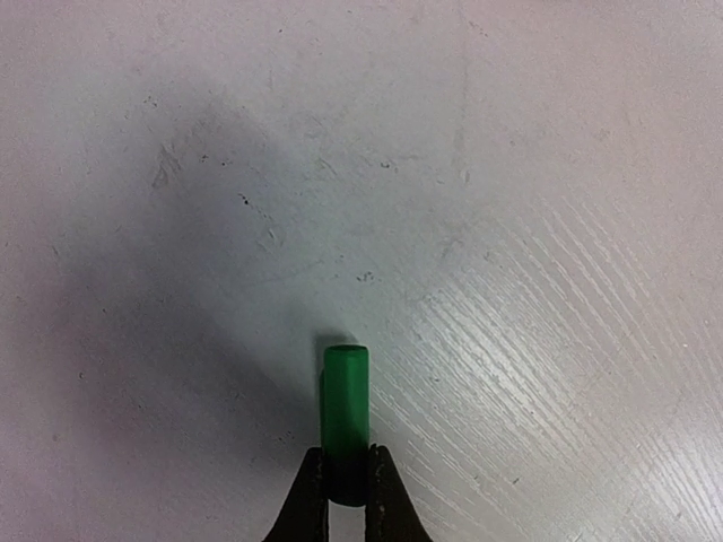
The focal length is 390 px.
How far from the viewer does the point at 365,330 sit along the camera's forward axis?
0.102 metres

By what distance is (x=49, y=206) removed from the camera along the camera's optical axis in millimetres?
105

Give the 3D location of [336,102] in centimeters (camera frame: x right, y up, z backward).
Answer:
(-0.5, 4.7, -10.4)

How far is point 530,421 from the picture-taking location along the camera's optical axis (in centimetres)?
10.0

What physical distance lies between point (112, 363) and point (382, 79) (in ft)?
0.395

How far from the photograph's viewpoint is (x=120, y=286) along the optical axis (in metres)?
0.104

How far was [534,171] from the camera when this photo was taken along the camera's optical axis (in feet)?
0.336

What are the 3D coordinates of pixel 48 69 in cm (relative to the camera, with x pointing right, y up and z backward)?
(-12.2, 7.8, -10.7)

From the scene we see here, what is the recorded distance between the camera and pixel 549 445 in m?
0.100

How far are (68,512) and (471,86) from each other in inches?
8.38

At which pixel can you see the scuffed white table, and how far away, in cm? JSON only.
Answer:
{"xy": [520, 158], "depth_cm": 10.3}

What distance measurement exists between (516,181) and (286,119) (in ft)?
0.225

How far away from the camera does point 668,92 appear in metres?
0.103

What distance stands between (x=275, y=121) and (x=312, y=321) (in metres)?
0.058

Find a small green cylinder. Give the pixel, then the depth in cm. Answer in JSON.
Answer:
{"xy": [346, 395], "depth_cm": 8.7}

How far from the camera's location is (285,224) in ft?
0.339
